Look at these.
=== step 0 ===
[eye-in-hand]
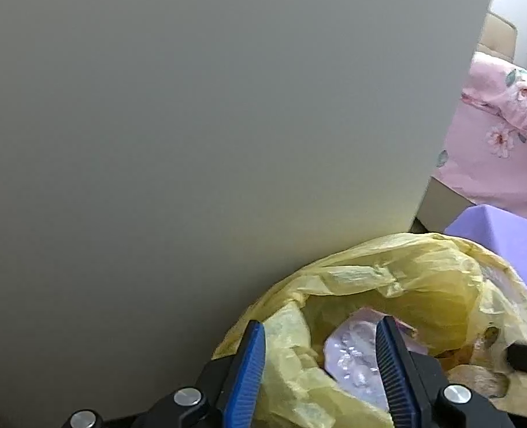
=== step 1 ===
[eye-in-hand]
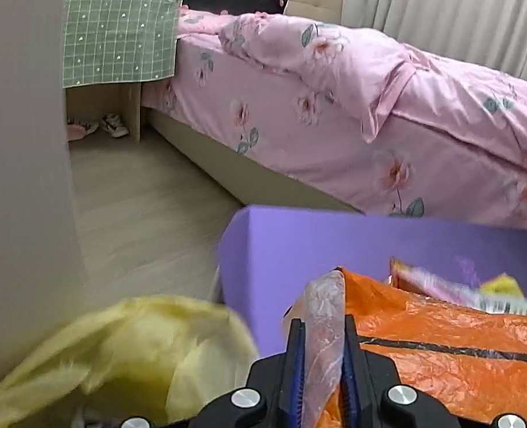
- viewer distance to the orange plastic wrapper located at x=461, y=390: 3.9 in
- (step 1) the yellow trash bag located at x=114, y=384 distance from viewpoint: 9.1 in
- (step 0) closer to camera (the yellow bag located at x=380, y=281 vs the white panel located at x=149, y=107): the white panel
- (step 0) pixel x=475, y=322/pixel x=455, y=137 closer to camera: pixel x=475, y=322
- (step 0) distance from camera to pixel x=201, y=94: 7.5 in
